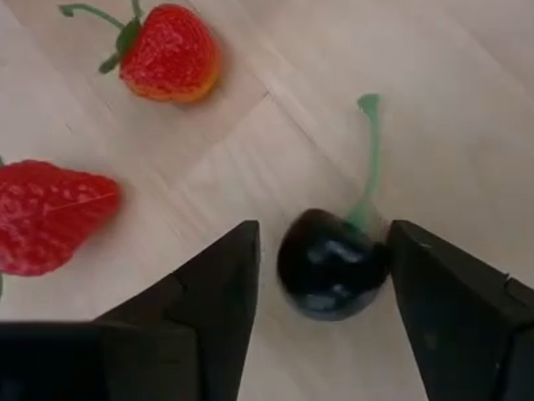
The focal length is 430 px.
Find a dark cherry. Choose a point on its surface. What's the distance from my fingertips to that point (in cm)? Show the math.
Where the fingertips would meet: at (330, 240), depth ~ 11.0 cm
Dark cherry: at (332, 261), depth ~ 9.4 cm
Ahead = object depth - fingertip depth = 9.4 - 11.0 = -1.6 cm
Right of the fingertips ~ -0.1 cm
Down from the fingertips ~ 0.2 cm
Straight-line distance = sqrt(ahead**2 + right**2 + down**2) = sqrt((-1.6)**2 + (-0.1)**2 + 0.2**2) = 1.6 cm
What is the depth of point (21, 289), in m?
0.134
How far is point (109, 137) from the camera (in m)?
0.125
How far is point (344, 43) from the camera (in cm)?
10.7
